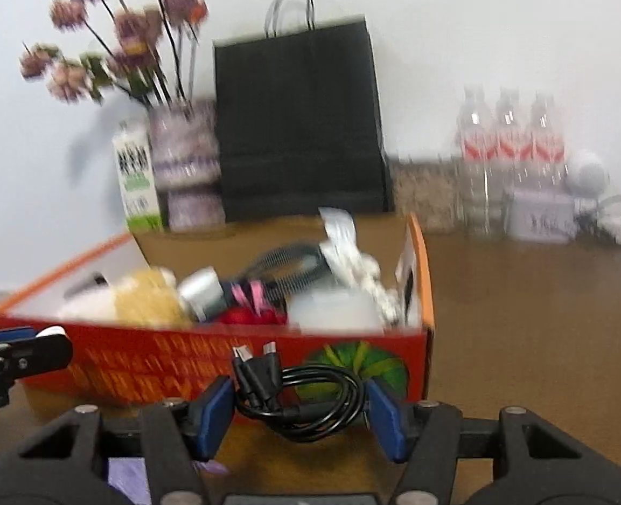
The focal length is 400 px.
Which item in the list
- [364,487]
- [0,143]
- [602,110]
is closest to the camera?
[364,487]

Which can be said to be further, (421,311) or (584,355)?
(584,355)

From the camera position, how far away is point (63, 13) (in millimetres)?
492

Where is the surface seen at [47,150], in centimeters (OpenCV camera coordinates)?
(-65.7, -27.2, 82.9)

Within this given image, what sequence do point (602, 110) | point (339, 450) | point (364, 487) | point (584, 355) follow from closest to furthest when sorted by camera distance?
point (364, 487)
point (339, 450)
point (584, 355)
point (602, 110)

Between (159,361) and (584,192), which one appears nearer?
(159,361)

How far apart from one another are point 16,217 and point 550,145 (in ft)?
4.21

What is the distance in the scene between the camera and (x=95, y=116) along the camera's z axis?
770mm

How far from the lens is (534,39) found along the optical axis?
0.54m

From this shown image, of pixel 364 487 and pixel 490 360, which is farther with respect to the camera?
pixel 490 360

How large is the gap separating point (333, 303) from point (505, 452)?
0.705 ft

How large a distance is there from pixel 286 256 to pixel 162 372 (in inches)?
6.83

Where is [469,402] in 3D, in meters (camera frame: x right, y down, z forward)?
(0.100, 0.092, 0.224)

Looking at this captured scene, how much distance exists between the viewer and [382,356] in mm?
185

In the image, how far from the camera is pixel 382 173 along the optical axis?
56.7 cm

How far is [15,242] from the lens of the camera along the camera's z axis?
951 mm

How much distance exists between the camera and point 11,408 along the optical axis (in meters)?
0.24

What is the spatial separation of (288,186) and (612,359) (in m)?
0.49

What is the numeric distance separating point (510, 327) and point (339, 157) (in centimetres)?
35.9

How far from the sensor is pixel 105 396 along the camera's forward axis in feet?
0.79

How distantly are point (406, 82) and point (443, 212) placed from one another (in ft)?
0.77

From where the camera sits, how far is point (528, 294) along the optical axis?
0.35 metres

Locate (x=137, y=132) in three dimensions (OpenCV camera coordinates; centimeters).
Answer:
(-31.4, -22.4, 66.3)
